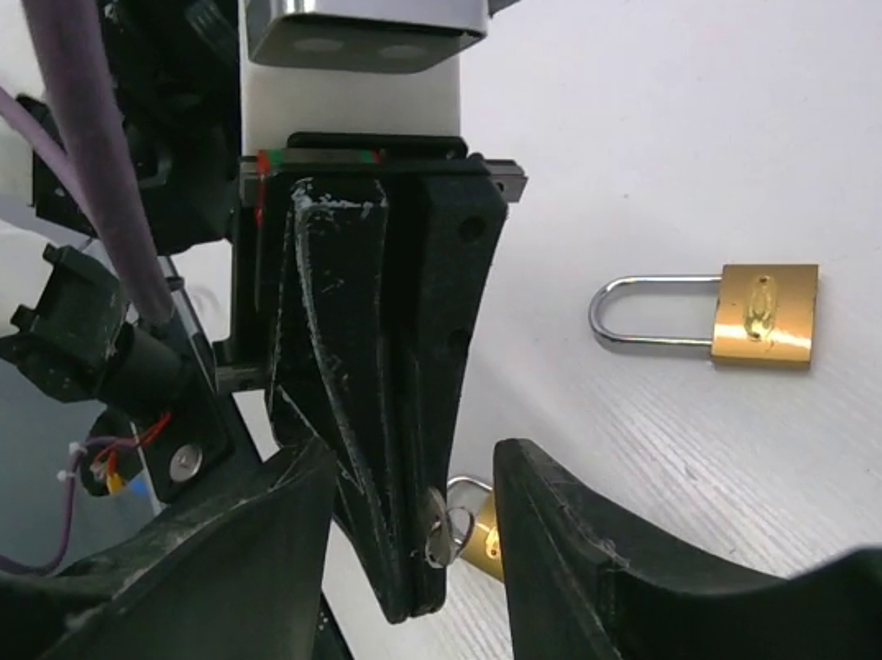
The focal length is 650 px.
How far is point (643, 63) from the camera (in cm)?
45.9
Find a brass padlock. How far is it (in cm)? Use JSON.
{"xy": [764, 306], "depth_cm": 32.2}
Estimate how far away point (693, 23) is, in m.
0.454
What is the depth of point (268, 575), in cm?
8.7
